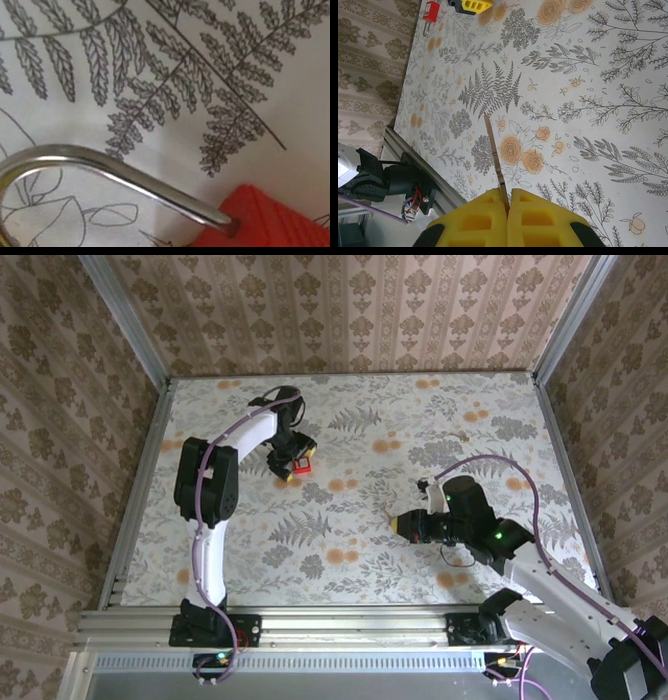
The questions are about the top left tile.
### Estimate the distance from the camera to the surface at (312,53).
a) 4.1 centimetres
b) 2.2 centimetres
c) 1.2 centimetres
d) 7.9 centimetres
d

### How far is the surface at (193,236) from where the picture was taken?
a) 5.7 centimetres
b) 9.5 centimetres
b

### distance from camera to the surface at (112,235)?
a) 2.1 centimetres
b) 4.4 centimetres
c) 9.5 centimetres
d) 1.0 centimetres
c

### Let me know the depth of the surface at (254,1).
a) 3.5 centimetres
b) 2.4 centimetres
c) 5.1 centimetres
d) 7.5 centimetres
d

